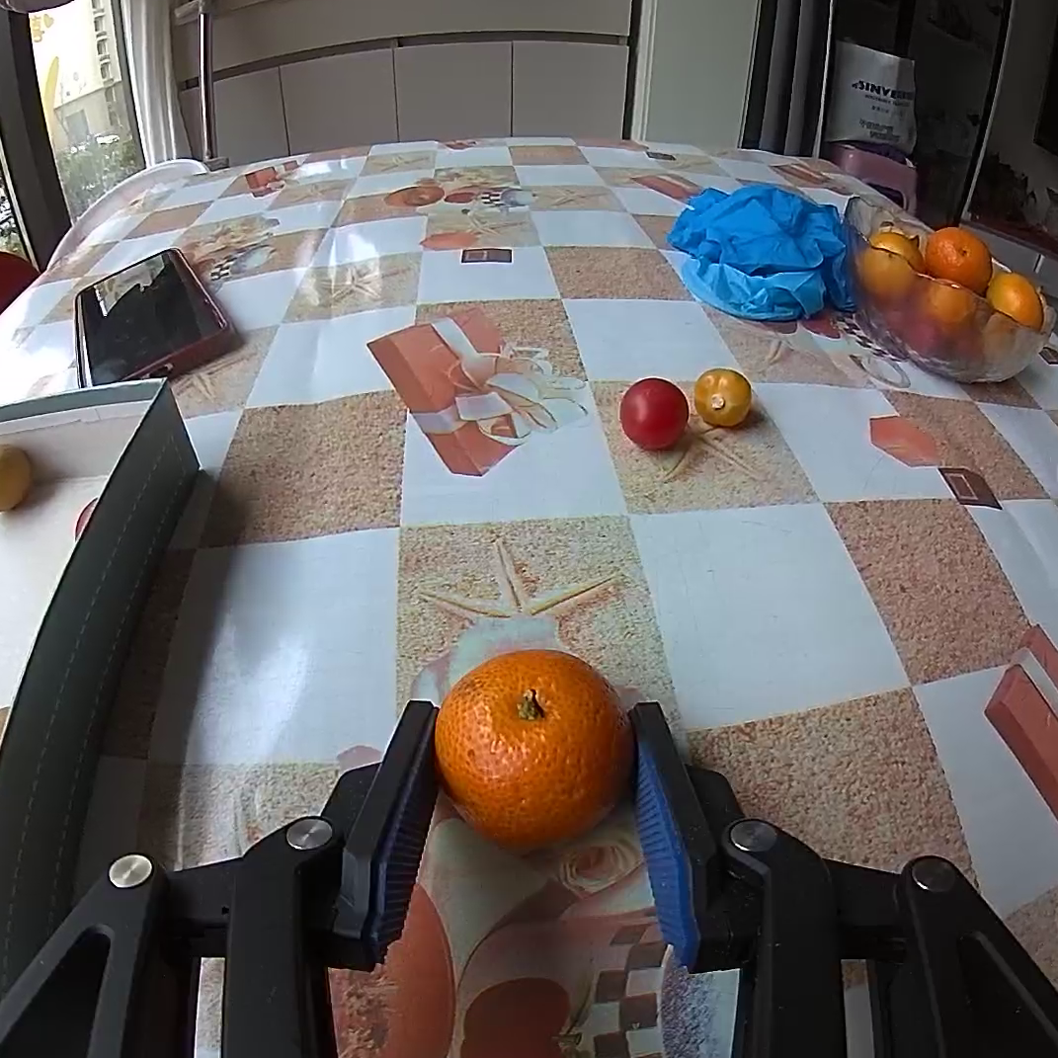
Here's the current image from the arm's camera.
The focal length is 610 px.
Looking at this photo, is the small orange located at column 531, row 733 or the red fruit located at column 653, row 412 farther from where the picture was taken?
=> I think the red fruit.
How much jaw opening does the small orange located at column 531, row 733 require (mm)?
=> It measures about 36 mm.
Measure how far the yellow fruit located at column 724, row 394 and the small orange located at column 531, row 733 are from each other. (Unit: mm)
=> Around 135 mm.
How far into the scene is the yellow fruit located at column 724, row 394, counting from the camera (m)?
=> Roughly 0.187 m from the viewpoint.
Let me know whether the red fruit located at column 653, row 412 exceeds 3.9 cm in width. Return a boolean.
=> false
